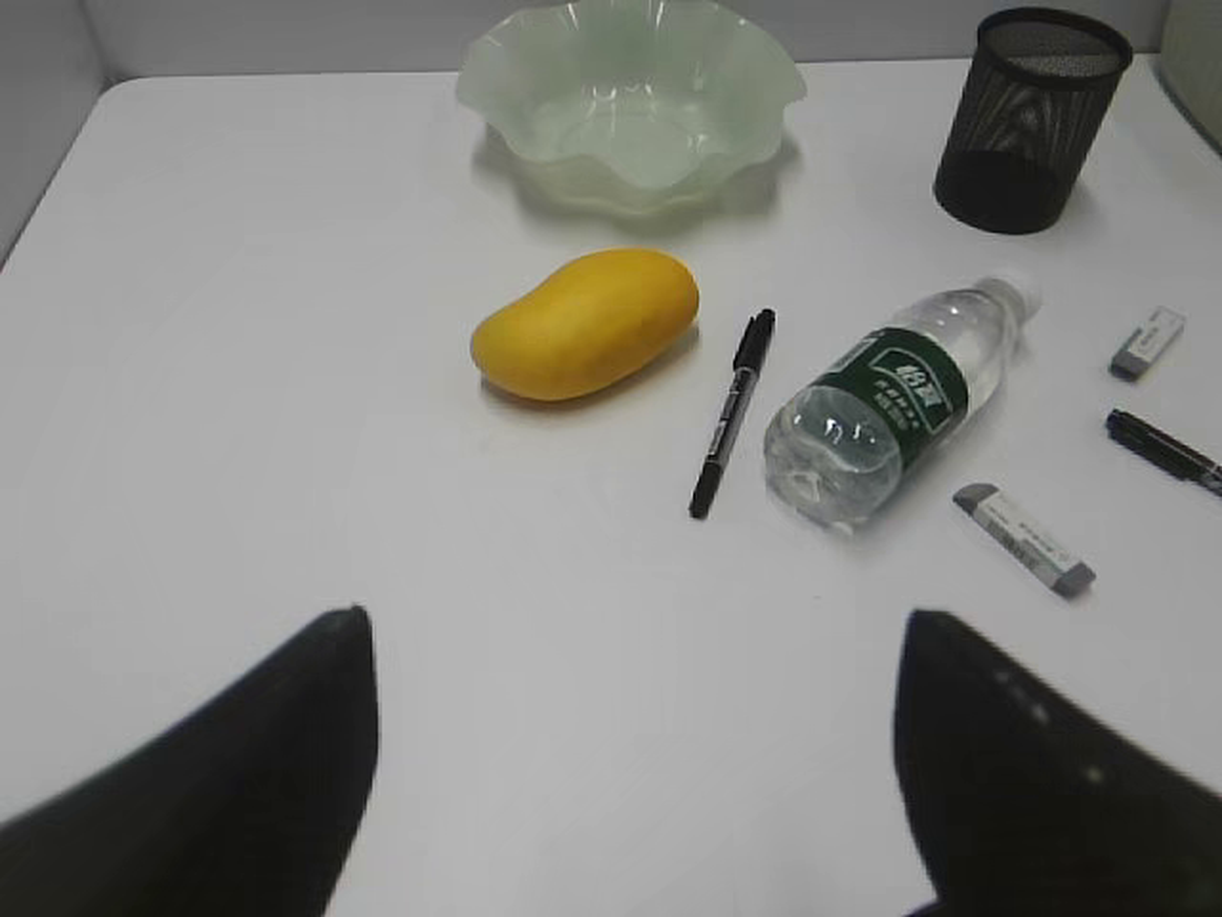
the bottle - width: 5.5 cm
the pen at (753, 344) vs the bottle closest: the bottle
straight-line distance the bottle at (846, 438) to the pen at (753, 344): 10.5 cm
